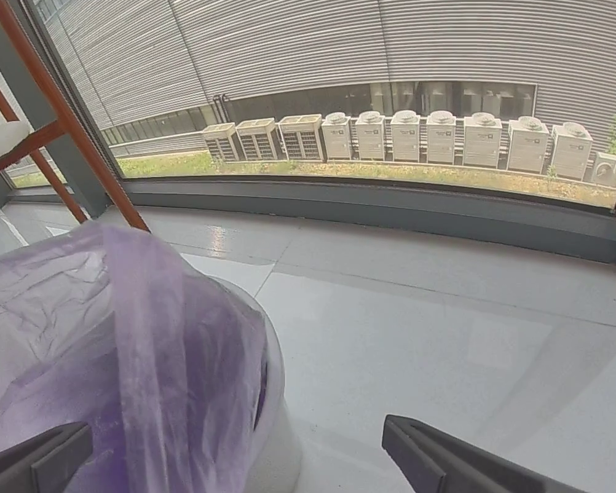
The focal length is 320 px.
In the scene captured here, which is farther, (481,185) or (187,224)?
(187,224)

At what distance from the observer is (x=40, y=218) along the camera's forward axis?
1.138 metres

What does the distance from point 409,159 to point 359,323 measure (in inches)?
13.79

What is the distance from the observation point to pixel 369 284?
0.549m

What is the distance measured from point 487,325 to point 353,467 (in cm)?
27.8

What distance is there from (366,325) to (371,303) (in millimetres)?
44

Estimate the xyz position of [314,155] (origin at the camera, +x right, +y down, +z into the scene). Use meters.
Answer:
(0.018, -0.206, 0.724)

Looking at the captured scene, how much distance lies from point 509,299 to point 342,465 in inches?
13.97

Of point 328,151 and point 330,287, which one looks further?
point 328,151

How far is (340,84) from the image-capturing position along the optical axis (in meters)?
0.592

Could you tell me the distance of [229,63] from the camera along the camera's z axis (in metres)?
0.633

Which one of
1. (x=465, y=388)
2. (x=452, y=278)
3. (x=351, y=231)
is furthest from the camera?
(x=351, y=231)

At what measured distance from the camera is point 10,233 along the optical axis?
1120 millimetres

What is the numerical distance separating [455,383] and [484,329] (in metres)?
0.100

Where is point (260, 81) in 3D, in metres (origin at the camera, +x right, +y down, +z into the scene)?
(-0.090, -0.355, 0.643)

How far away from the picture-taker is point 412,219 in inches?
24.07

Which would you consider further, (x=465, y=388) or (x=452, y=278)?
(x=452, y=278)

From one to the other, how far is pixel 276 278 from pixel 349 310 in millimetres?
157

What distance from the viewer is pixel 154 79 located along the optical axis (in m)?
0.719

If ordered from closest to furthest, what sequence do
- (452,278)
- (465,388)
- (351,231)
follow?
(465,388) → (452,278) → (351,231)

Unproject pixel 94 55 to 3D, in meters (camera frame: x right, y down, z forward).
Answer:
(-0.577, -0.568, 0.707)

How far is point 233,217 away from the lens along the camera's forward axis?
0.783 metres

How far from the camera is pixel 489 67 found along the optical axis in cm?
47.1
